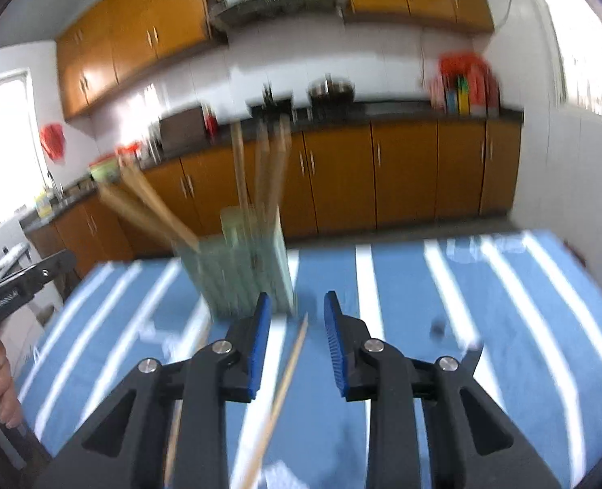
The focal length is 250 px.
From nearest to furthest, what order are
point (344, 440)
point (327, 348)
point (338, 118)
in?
point (344, 440) < point (327, 348) < point (338, 118)

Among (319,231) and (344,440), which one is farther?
(319,231)

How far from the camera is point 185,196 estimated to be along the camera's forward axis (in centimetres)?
145.6

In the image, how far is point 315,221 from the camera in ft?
5.05

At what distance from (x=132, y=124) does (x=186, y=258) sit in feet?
7.43

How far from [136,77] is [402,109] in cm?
197.1

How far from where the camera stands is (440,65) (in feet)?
4.28

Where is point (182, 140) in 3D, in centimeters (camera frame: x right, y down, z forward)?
(-95.0, -83.6, 171.7)

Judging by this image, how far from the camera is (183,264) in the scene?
28.6 centimetres

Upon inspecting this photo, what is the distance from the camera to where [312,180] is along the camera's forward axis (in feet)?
4.56

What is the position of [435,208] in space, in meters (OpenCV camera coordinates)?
(0.882, -0.230, 1.448)

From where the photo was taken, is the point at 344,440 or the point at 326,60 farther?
the point at 326,60

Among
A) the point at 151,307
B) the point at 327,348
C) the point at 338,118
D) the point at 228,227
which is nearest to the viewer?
the point at 327,348

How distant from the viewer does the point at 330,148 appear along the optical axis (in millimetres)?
1285

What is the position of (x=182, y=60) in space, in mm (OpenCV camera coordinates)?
(-884, -1384, 1325)

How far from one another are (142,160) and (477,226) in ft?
8.62

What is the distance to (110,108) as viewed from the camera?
157.4 centimetres

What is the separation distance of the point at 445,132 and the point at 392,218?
651mm

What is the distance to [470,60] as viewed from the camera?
1.12 meters

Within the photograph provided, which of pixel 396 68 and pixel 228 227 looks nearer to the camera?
pixel 228 227

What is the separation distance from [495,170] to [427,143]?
594 millimetres

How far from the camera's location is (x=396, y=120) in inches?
46.13

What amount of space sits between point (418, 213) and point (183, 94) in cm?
198.8
